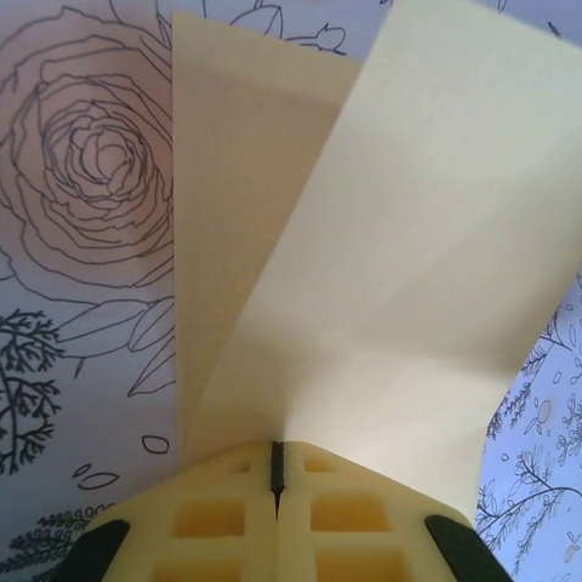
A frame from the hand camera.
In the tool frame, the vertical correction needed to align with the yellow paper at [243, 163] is 5.6 cm up.
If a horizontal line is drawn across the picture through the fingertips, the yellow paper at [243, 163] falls above it.
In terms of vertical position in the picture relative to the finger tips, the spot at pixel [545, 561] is further down.
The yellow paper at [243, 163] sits 5.8 cm from the gripper's fingertips.
